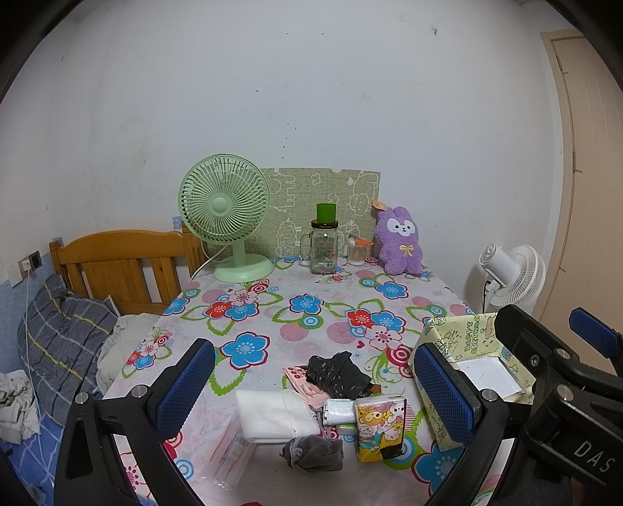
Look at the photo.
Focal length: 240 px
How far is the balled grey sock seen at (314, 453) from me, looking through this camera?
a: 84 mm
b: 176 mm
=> b
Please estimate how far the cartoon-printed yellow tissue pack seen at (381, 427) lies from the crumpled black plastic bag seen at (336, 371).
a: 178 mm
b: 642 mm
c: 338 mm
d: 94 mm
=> d
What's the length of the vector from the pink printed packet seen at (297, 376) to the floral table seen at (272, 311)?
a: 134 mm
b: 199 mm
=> b
